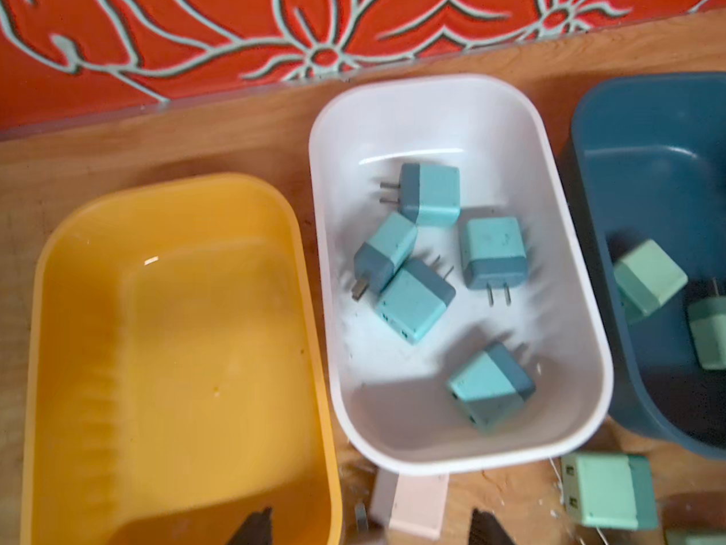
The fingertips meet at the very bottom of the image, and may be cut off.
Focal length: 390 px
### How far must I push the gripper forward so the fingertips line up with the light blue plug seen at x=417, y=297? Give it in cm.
18.2 cm

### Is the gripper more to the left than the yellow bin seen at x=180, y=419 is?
Nope

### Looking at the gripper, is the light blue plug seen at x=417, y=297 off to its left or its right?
Right

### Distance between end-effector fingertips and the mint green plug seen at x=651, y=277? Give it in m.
0.280 m

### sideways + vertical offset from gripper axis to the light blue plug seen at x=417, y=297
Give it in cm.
3.8 cm right / 2.5 cm down

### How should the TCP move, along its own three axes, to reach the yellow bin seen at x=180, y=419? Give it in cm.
13.1 cm left / 10.0 cm down / 15.0 cm forward

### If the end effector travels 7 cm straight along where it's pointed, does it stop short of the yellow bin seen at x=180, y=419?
Yep

